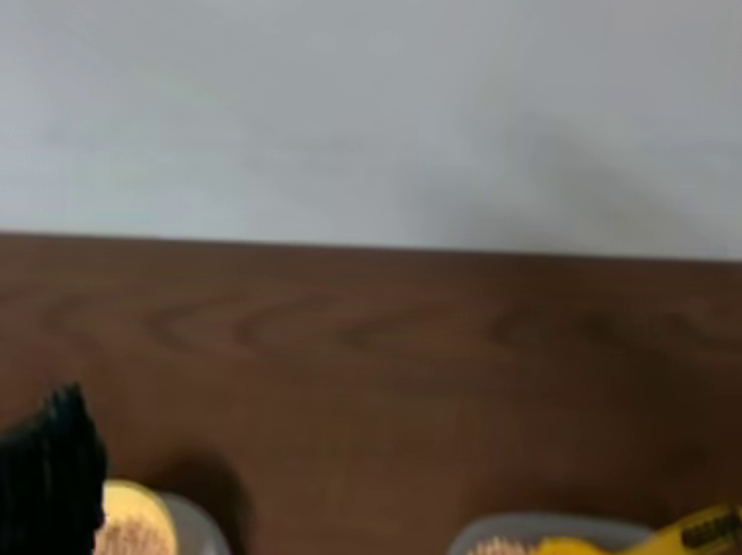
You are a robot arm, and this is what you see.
What move in the plane at right angles to the fingers makes the tool tip face the scoop at [645, 549] head-on? Measure in centimetres. Just the number. Positive means left and down.
Answer:
[-14.7, +30.0]
How far forward must the end effector still travel before its fingertips come level with the scoop at [645, 549]? Measure in centimetres. Just the number.
Answer:
22.1
